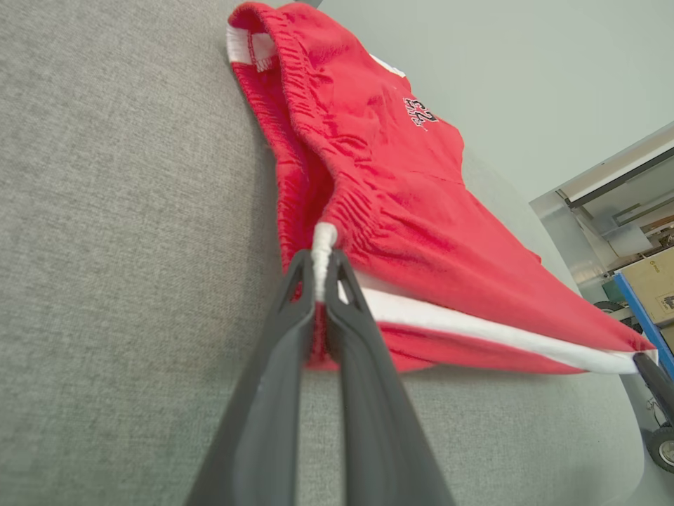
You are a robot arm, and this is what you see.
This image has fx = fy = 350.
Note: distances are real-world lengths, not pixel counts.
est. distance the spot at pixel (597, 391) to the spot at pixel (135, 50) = 50.6 cm
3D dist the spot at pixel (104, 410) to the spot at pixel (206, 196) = 8.4 cm
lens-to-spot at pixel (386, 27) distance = 64.8 cm
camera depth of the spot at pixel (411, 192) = 19.6 cm
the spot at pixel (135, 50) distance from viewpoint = 14.4 cm
